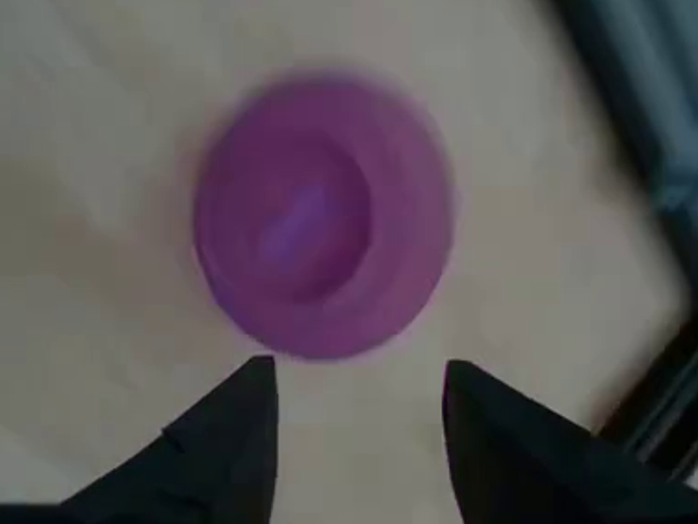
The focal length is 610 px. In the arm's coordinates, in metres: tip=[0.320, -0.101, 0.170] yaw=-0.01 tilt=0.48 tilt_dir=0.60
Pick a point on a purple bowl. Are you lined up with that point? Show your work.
Purple bowl: pixel (323, 201)
Spot straight below the gripper: (168, 292)
Offset right in the picture: about 0.076 m
Offset up in the picture: about 0.042 m
Picture right, in the arm's axes = (cos(yaw), sin(yaw)) = (cos(-0.01), sin(-0.01)) = (1.000, -0.010)
Picture up, in the arm's axes = (-sin(yaw), cos(yaw)) = (0.010, 1.000)
Move = offset right * picture right + offset up * picture up = 0.076 * (1.000, -0.010) + 0.042 * (0.010, 1.000) = (0.076, 0.041) m
Target = tip + move = (0.320, -0.101) + (0.076, 0.041) = (0.396, -0.060) m
Distance to move = sqrt(0.076^2 + 0.041^2) = 0.086 m
Lined up (within 0.02 m)? 0.086 >= 0.02, so no
